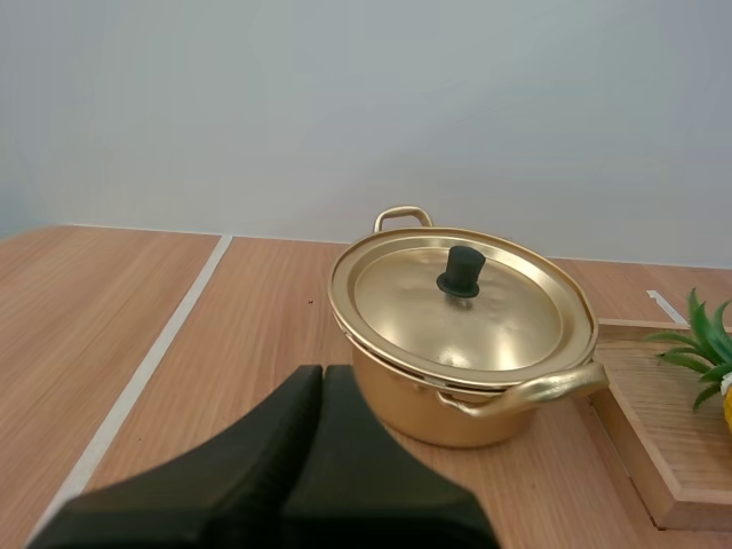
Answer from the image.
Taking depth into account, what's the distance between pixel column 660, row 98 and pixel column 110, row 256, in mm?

552

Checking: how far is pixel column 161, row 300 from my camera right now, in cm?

38.3

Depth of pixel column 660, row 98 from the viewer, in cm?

41.2

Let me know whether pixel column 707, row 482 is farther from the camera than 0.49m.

No.

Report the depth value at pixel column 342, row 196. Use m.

0.467

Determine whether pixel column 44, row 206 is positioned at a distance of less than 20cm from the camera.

No.

